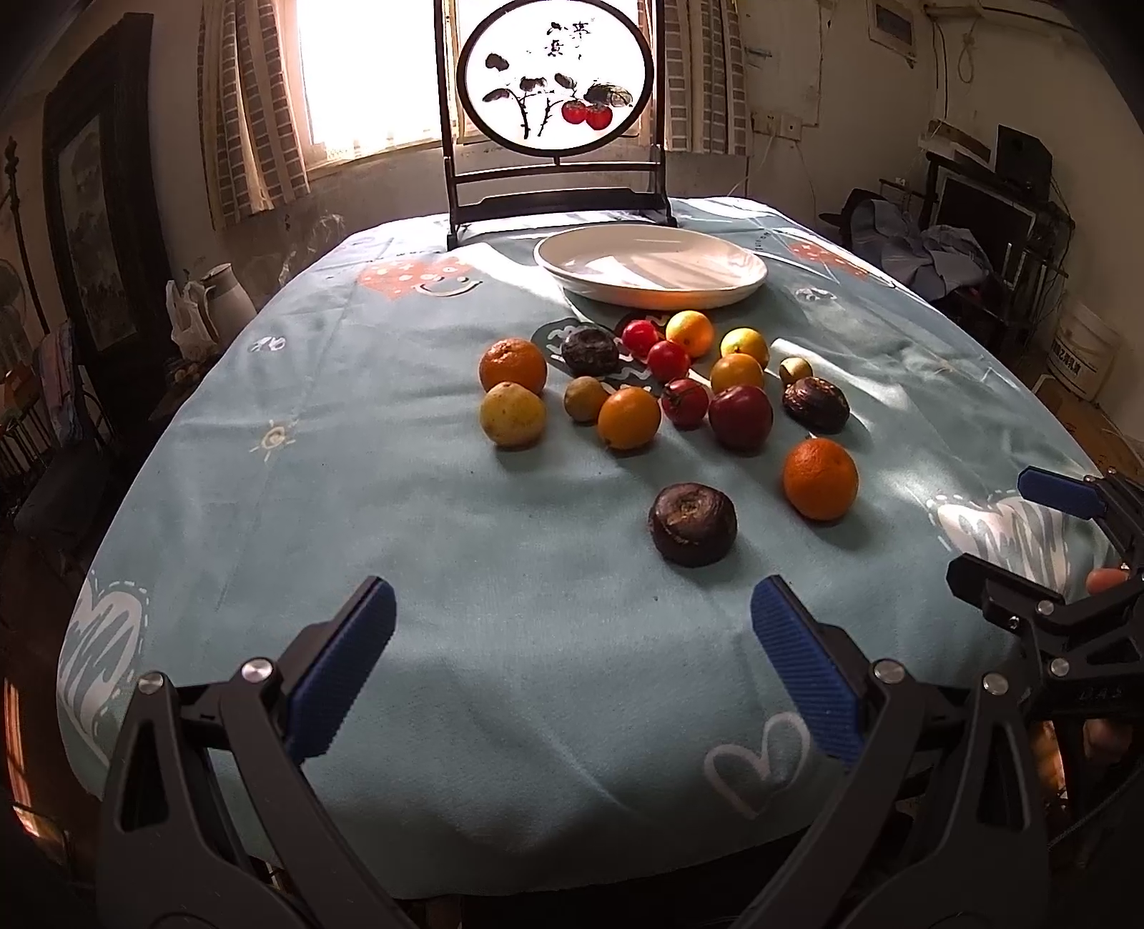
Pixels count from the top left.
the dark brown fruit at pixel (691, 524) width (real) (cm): 4
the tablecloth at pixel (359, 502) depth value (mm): 231
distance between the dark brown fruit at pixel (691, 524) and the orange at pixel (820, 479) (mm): 74
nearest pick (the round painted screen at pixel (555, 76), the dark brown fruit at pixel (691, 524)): dark brown fruit
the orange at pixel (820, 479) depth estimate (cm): 20
